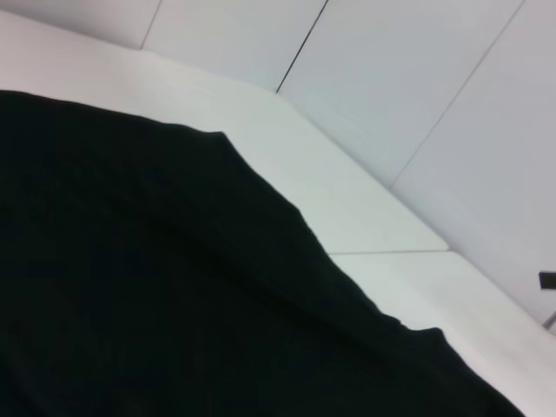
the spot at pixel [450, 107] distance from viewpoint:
1.00 m
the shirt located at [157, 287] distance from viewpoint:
0.46 m
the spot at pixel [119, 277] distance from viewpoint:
0.44 m
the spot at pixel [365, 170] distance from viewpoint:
1.13 m
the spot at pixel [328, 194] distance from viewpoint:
0.88 m
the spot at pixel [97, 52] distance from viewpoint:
0.86 m
